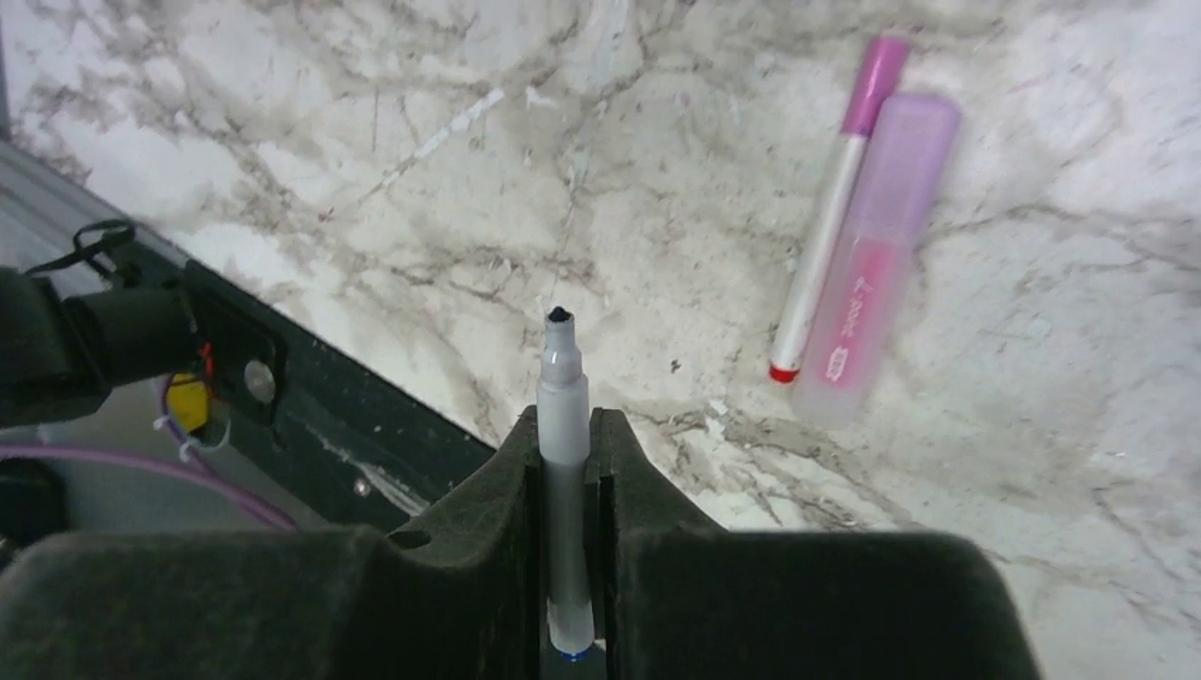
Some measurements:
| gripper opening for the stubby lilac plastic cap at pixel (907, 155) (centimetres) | 2.4 |
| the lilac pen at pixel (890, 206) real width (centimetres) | 2.4 |
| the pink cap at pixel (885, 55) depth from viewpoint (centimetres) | 19.6 |
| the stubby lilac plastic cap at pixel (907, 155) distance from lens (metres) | 0.191 |
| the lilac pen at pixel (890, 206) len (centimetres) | 11.9 |
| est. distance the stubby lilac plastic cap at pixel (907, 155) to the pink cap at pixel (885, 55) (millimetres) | 34 |
